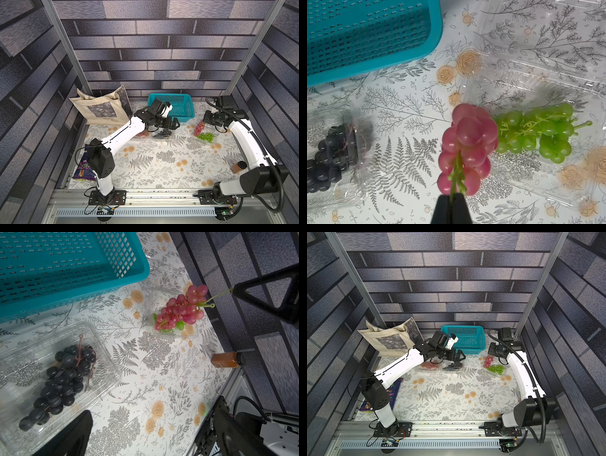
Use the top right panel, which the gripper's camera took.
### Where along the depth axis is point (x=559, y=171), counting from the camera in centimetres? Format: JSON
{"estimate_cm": 30.9}

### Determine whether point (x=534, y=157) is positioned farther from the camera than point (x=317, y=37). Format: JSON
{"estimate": false}

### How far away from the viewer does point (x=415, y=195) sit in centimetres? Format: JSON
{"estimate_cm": 34.6}

